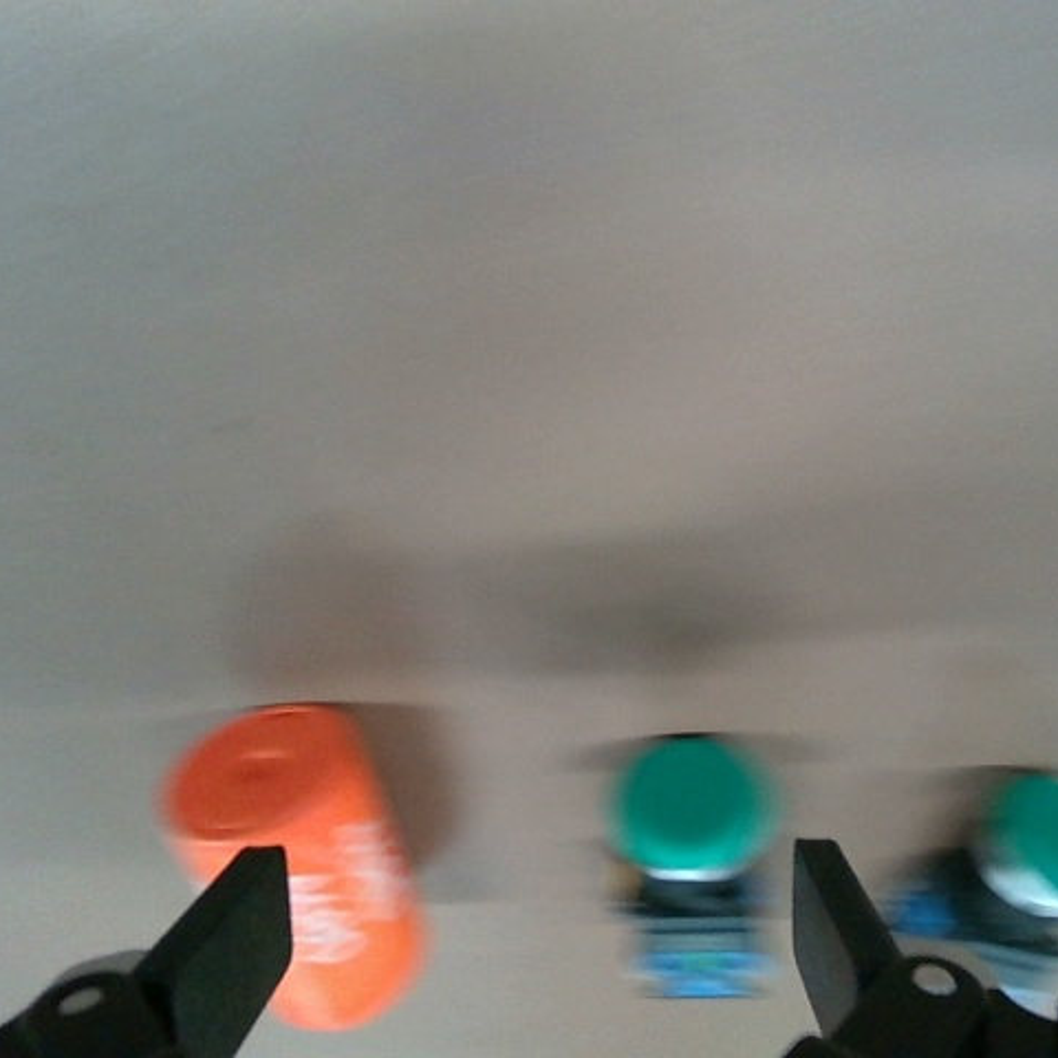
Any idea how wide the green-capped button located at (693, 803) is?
4.1 cm
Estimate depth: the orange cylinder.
20.9 cm
